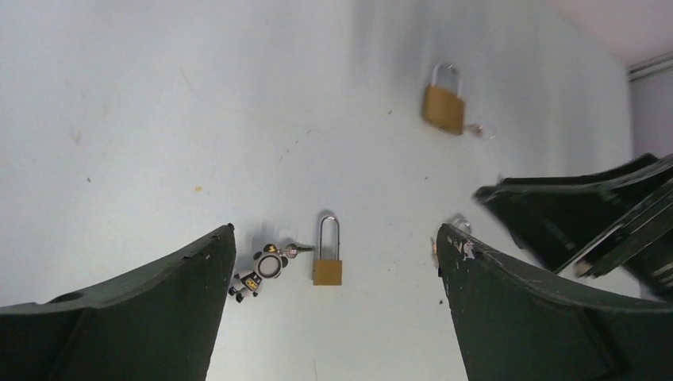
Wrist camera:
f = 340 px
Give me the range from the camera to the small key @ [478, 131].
About 0.504 m.
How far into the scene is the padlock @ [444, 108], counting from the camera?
About 0.455 m.
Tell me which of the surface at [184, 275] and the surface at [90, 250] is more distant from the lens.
The surface at [90, 250].
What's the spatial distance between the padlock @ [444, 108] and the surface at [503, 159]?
About 0.145 m.
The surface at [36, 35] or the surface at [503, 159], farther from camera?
The surface at [503, 159].
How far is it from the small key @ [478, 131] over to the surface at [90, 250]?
About 0.487 m.
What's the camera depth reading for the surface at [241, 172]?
About 0.332 m.
